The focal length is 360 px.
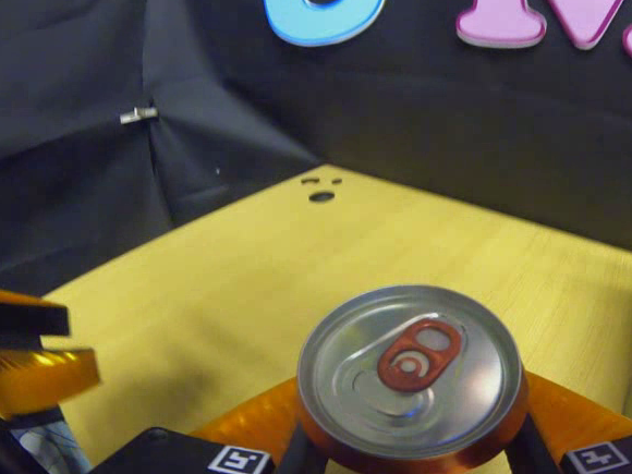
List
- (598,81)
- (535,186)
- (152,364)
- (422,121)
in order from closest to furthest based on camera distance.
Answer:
(598,81) → (152,364) → (535,186) → (422,121)

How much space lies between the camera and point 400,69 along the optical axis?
46.9cm

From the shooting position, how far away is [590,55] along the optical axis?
0.833 ft

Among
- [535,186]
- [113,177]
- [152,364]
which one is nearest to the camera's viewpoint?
[152,364]

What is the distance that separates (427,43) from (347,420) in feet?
1.648

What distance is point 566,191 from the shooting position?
41.8cm

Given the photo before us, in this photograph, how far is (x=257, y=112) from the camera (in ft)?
2.573

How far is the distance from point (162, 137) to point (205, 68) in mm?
227

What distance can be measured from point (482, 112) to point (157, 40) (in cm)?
68.2

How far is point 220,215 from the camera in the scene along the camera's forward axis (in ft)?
2.351

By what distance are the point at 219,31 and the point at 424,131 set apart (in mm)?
528

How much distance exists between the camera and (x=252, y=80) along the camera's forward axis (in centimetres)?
73.1

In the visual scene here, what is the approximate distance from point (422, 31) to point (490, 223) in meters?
0.380

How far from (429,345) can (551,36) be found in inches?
16.56

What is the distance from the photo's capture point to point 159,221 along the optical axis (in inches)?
39.19

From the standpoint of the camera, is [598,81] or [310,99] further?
[310,99]

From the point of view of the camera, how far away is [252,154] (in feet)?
2.796

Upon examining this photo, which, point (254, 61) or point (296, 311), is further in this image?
point (254, 61)

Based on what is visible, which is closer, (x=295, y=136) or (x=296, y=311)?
(x=296, y=311)

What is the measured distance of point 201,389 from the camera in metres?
0.338

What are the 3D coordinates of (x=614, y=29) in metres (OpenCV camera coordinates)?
(0.299, -0.261, 0.209)

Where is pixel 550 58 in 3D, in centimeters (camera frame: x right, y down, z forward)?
(26.2, -24.6, 29.6)

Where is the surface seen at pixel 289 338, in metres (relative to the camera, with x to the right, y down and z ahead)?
(-0.036, 0.133, 0.398)
